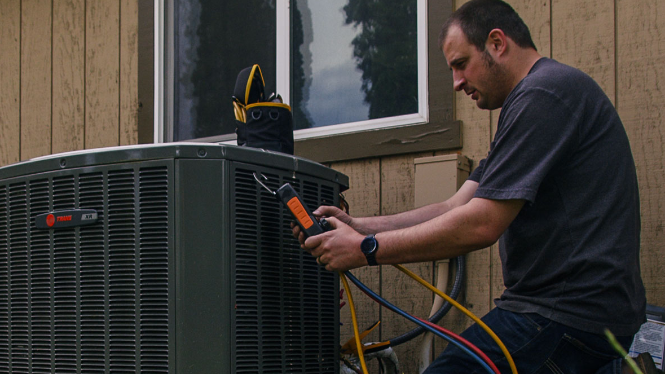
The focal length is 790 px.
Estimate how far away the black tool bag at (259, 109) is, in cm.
264.1
